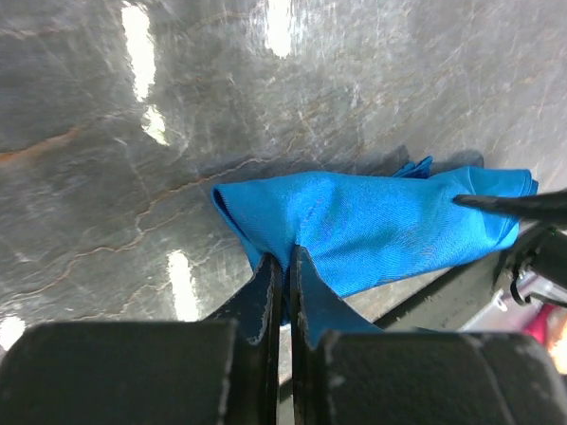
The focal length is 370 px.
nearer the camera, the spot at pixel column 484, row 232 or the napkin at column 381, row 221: the napkin at column 381, row 221
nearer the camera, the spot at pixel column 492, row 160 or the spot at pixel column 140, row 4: the spot at pixel column 140, row 4
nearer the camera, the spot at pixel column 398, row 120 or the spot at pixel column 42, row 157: the spot at pixel column 42, row 157
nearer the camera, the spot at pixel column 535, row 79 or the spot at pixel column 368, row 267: the spot at pixel column 368, row 267
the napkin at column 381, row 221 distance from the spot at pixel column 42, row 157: 14cm
